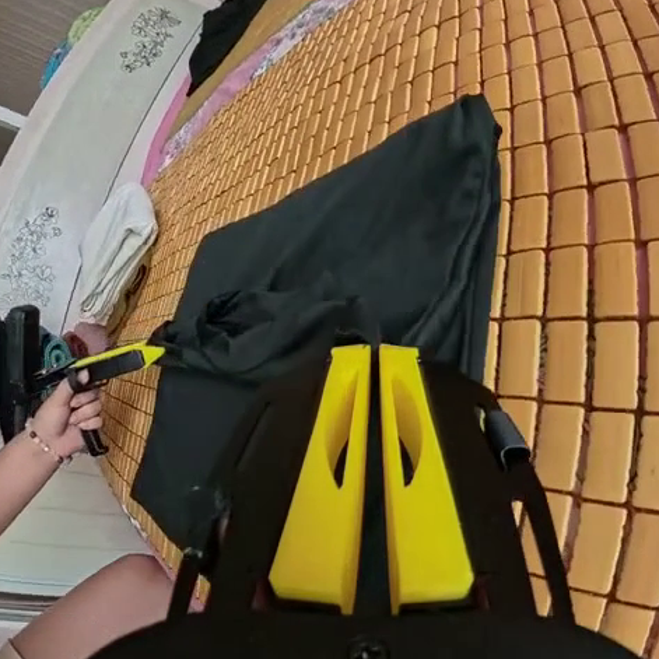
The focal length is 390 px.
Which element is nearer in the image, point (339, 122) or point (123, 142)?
point (339, 122)

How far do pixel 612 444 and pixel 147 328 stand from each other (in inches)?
31.36

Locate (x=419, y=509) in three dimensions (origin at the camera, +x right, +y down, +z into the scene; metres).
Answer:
(0.016, 0.033, 0.067)

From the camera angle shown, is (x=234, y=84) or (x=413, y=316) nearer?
(x=413, y=316)

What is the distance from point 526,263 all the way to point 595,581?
17.7cm

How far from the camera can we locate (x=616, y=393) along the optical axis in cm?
15.6

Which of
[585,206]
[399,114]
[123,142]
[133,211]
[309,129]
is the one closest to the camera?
[585,206]

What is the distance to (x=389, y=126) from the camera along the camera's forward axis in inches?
14.22

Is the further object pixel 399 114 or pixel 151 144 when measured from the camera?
pixel 151 144

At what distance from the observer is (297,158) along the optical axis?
0.494 meters

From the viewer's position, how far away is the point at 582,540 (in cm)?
14.6

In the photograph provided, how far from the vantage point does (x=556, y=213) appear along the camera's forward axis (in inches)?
8.22

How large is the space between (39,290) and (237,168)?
3.804 feet

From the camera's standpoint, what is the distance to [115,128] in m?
1.446

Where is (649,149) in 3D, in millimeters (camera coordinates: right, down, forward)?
(183, -110, 169)

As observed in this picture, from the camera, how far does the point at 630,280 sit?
0.538 feet

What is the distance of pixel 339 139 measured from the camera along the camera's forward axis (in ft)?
1.400

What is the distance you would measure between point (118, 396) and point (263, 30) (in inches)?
42.59

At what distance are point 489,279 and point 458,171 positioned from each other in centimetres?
9.2

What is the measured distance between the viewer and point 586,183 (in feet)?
0.649

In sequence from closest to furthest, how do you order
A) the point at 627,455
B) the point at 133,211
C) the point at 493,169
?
the point at 627,455 → the point at 493,169 → the point at 133,211

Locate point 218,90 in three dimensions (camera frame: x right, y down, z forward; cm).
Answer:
(-35.1, -72.8, 107.6)

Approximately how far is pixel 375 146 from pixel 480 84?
0.118m
